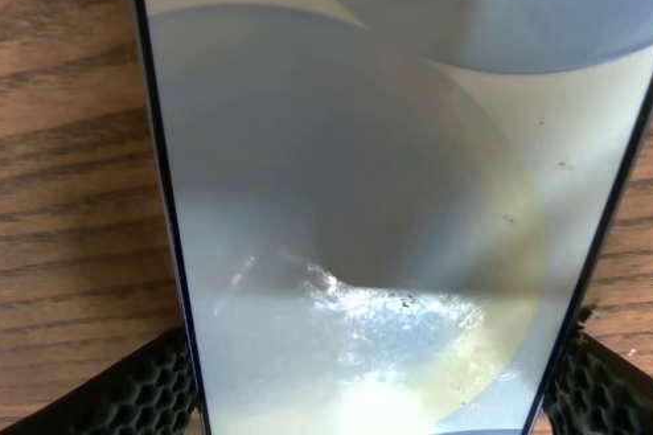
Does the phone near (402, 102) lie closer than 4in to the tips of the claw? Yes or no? Yes.
